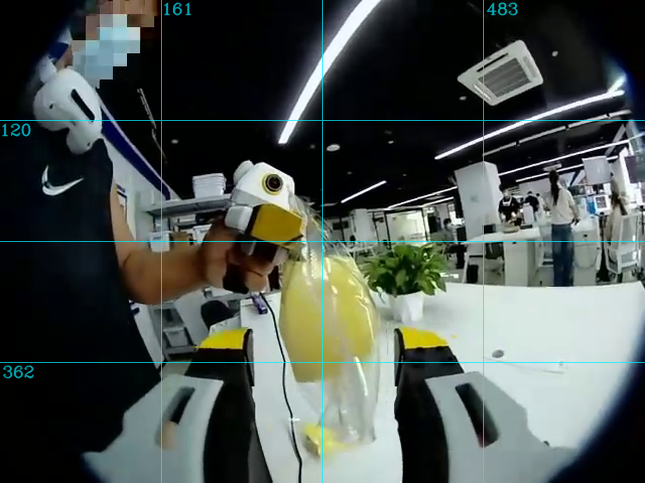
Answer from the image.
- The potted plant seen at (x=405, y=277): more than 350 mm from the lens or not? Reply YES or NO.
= YES
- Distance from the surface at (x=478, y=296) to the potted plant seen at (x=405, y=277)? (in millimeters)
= 473
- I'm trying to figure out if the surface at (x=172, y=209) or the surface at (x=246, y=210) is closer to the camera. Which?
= surface at (x=246, y=210)
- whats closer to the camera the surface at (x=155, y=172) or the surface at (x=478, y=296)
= surface at (x=478, y=296)
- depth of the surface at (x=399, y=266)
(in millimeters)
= 763
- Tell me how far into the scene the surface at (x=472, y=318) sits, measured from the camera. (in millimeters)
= 618
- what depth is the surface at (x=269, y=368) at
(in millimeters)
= 584
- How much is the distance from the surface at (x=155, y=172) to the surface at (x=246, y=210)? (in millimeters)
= 3385
